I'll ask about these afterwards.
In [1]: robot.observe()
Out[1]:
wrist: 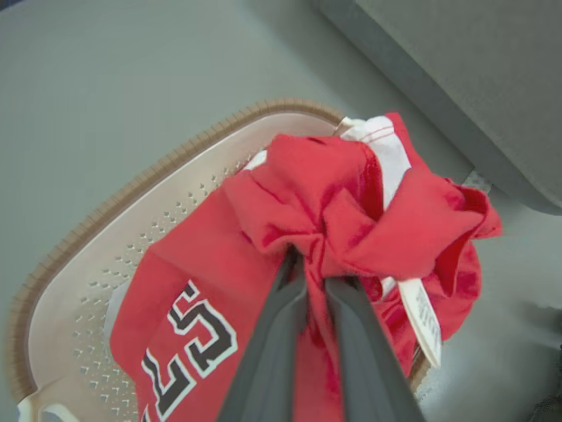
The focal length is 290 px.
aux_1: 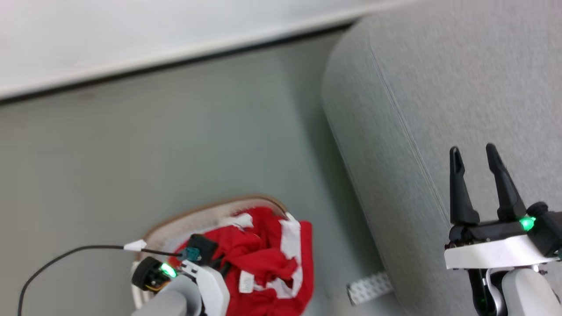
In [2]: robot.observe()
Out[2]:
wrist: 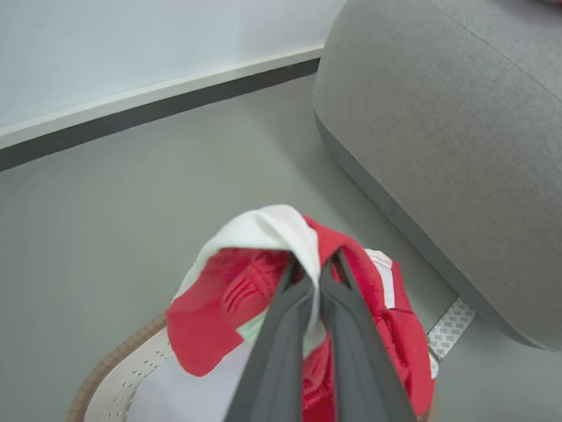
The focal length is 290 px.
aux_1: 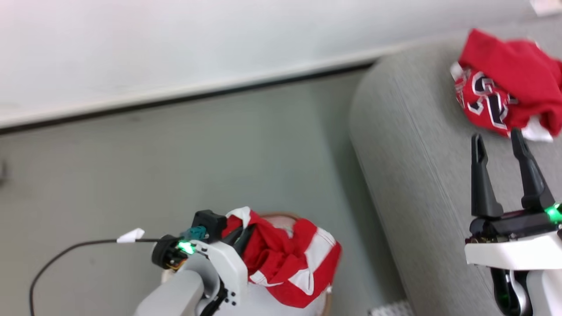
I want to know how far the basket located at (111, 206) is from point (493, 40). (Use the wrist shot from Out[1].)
That's roughly 34.5 cm.
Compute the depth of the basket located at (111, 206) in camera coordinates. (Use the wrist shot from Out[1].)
The depth is 19.9 cm.
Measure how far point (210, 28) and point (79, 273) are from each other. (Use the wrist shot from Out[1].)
Roughly 38.6 cm in a straight line.
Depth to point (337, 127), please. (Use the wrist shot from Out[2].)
Approximately 46.1 cm.
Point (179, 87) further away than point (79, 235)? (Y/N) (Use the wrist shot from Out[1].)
Y
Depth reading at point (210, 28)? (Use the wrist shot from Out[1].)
It's roughly 43.3 cm from the lens.
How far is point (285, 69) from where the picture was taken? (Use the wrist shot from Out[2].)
Estimated at 67.6 cm.
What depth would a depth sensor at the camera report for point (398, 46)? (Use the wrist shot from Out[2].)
It's 32.9 cm away.
